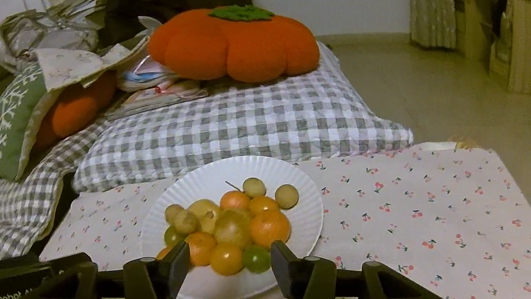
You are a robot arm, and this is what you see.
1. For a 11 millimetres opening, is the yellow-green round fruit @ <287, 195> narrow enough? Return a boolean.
false
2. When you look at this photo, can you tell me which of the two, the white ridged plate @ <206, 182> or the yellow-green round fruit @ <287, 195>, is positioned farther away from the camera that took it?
the white ridged plate
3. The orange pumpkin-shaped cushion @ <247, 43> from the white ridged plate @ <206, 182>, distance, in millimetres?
roughly 263 millimetres
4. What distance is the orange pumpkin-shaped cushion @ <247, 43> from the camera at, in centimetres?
roughly 45 centimetres
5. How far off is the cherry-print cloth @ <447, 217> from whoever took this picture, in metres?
roughly 0.26 metres
